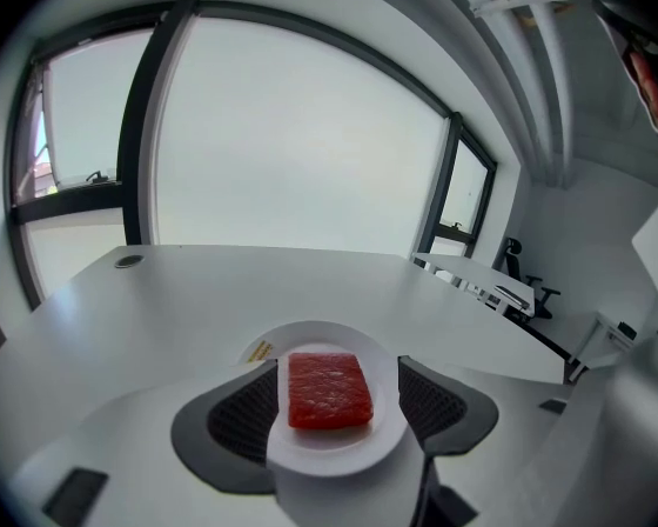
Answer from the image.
Question: Pixel (241, 288) — depth (millimetres)?
Answer: Around 273mm.

Question: What depth would a depth sensor at the camera report for pixel (396, 267) (millimetres)?
Answer: Roughly 508mm from the viewpoint.

Question: depth check: pixel (395, 214) vs pixel (276, 127), which is farther
Answer: Pixel (395, 214) lies farther out.

Question: Pixel (213, 275) vs pixel (422, 193): is the first one farther from the camera?
Answer: No.

Question: Can you measure pixel (213, 275) to pixel (422, 193) (millimetres)?
Answer: About 1289mm.

Question: I'd like the distance from the camera to pixel (290, 292). In millimetres, please.
Answer: That's 291mm.

Question: Compute the norm of the vector from pixel (395, 214) to pixel (276, 127). In millimetres, please.
Answer: 822mm or so.

